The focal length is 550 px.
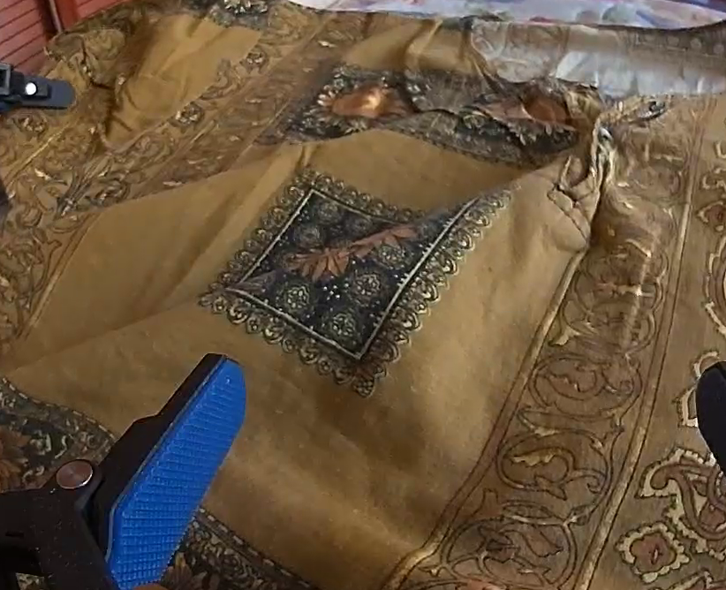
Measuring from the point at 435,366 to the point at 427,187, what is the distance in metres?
0.092

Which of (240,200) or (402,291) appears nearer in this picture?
(402,291)

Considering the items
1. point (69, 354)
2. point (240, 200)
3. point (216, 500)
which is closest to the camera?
point (216, 500)

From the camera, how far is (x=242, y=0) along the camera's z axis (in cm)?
35.8

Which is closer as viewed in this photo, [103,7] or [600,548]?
[600,548]

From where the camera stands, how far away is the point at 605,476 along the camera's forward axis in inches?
5.06

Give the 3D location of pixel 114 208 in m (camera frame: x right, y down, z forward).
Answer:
(-0.108, -0.032, 0.215)

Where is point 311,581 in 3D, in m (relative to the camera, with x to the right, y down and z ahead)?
(-0.015, 0.070, 0.119)

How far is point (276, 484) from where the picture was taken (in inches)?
5.53

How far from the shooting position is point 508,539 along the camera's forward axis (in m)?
0.124

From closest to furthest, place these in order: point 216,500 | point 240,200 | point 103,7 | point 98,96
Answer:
point 216,500
point 240,200
point 98,96
point 103,7

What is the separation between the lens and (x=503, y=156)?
0.225m

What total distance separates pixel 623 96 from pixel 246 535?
276 mm

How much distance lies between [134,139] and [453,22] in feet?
0.740

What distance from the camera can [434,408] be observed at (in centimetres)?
15.0

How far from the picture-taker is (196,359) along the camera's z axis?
0.157 meters

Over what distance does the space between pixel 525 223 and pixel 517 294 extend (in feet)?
0.086

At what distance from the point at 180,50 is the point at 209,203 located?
0.568 ft

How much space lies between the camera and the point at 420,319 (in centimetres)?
15.7

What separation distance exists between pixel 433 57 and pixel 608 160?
5.77 inches

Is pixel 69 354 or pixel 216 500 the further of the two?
pixel 69 354

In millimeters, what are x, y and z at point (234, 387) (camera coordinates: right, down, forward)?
(-27, 20, 111)

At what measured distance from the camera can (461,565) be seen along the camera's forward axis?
121 millimetres
